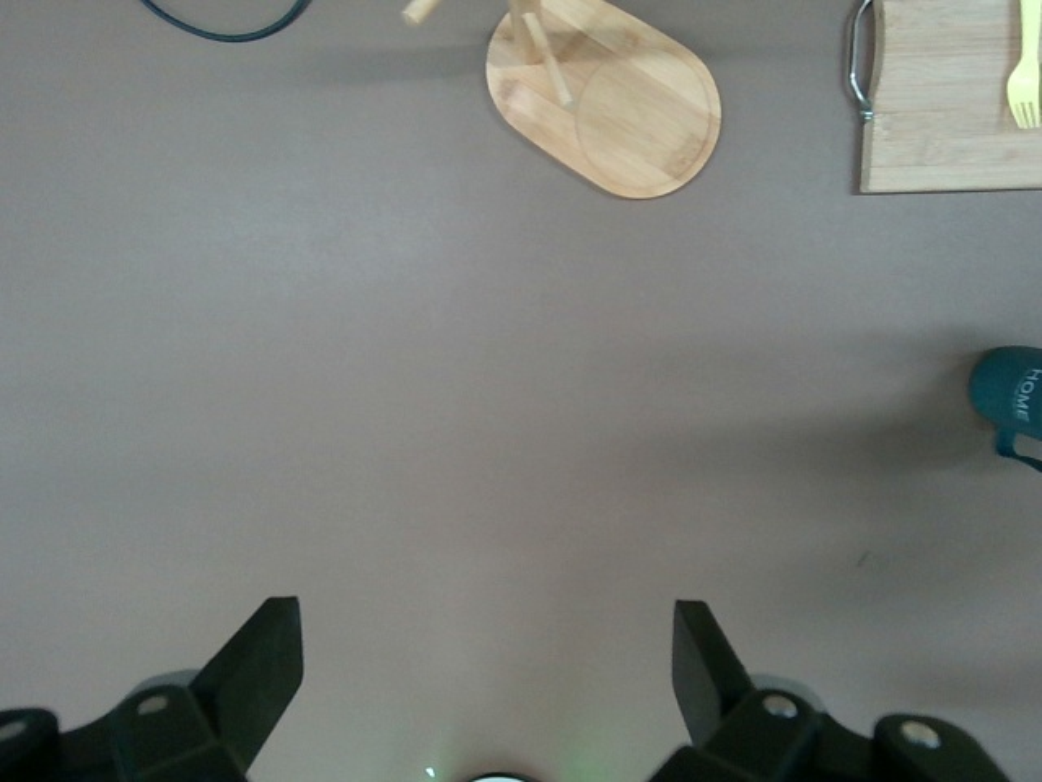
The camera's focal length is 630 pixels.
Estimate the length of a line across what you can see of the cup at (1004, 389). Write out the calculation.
Physical size ≈ 10.6 cm
Opposite edges: (1004, 347), (1004, 455)
Size in the image = 455 - 347 = 108 px
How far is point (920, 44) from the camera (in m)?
0.535
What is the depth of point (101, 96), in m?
0.579
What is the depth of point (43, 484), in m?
0.647
